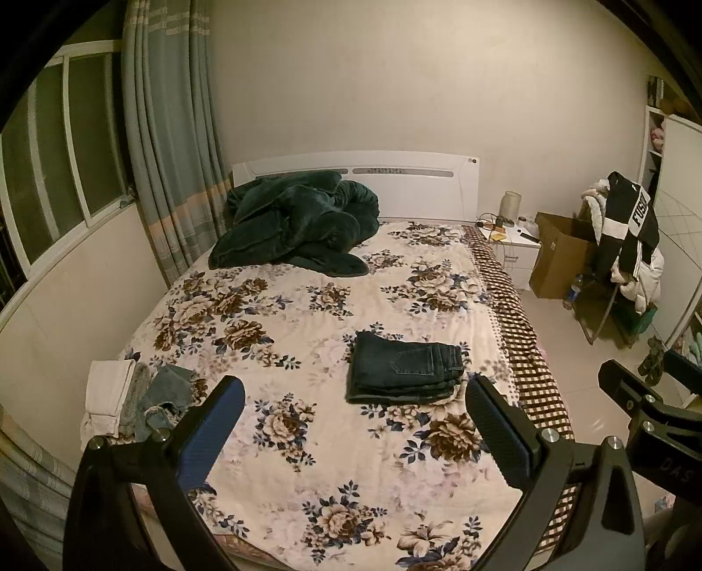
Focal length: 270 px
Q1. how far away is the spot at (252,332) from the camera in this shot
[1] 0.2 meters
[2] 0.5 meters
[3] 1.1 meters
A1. [3] 1.1 meters

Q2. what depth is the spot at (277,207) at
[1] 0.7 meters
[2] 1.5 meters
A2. [2] 1.5 meters

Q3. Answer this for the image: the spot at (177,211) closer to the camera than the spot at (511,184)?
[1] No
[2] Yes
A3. [2] Yes

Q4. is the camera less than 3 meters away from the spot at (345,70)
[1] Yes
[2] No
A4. [1] Yes

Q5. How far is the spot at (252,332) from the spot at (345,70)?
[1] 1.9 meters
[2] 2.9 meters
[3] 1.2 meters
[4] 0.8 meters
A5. [1] 1.9 meters

